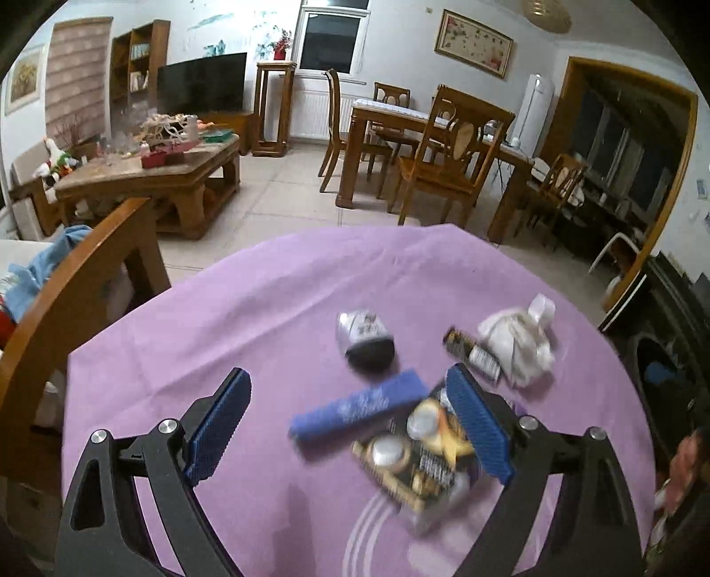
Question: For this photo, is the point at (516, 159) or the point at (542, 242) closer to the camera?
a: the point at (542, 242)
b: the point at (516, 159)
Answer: b

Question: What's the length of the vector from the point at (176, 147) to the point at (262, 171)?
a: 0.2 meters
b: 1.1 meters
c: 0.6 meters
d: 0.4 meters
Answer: b

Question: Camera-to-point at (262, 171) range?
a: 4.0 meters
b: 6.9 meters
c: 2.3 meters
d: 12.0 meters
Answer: c

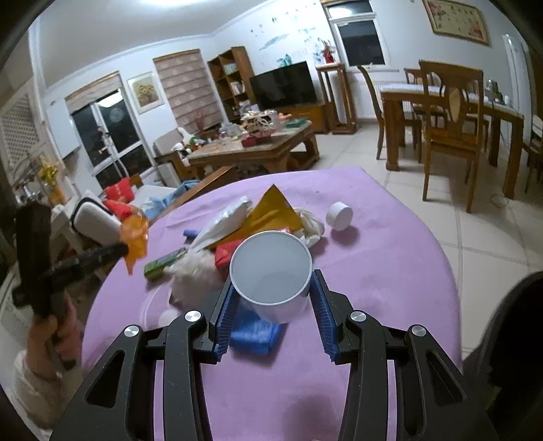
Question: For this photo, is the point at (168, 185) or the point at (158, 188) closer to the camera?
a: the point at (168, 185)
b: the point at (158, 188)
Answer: b

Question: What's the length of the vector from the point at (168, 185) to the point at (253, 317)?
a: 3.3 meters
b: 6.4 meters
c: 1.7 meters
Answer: a

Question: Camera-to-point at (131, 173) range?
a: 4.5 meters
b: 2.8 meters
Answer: b

